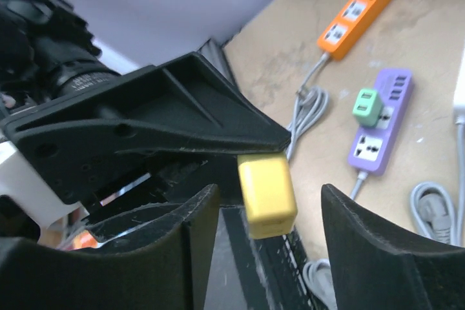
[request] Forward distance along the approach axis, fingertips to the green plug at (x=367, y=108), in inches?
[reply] Still 8.0 inches.
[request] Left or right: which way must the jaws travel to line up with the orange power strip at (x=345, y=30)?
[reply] I'm going with right.
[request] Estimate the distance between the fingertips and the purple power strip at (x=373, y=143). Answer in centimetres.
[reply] Distance is 29.3 centimetres.
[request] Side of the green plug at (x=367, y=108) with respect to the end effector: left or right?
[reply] Should be right.
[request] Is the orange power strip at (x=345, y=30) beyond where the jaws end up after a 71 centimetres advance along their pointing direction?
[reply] Nope
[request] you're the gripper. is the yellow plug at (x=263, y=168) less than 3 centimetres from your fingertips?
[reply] Yep
